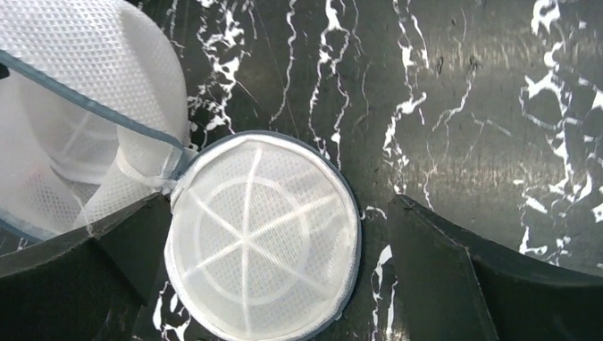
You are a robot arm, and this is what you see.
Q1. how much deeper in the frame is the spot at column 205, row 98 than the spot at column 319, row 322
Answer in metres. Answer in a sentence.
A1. Relative to the spot at column 319, row 322, the spot at column 205, row 98 is further back by 0.085 m.

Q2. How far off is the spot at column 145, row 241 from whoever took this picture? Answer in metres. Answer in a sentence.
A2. The z-distance from the camera to the spot at column 145, row 241 is 0.124 m.

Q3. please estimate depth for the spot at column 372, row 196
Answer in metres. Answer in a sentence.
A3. The depth at the spot at column 372, row 196 is 0.275 m.

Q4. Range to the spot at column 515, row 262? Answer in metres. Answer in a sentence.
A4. The distance from the camera to the spot at column 515, row 262 is 0.082 m.

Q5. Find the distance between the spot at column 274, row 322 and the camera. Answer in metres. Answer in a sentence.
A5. From the lens, the spot at column 274, row 322 is about 0.271 m away.

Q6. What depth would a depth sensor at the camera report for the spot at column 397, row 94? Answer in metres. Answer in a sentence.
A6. In camera coordinates, the spot at column 397, row 94 has a depth of 0.282 m.

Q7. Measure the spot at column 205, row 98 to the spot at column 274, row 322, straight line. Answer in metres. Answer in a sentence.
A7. The 3D distance between the spot at column 205, row 98 and the spot at column 274, row 322 comes to 0.199 m.

